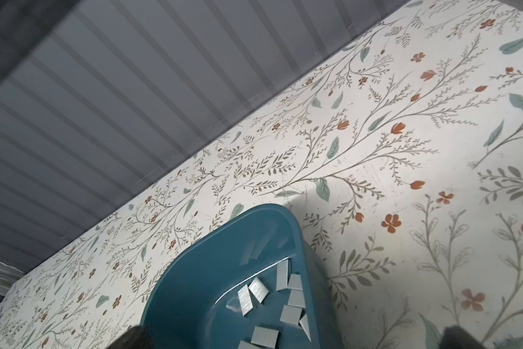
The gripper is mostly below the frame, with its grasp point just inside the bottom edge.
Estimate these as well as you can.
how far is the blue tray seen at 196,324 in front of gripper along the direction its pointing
13.3 cm.
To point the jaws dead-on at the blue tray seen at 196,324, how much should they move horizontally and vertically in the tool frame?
9.4 cm to the left, then 16.3 cm down.
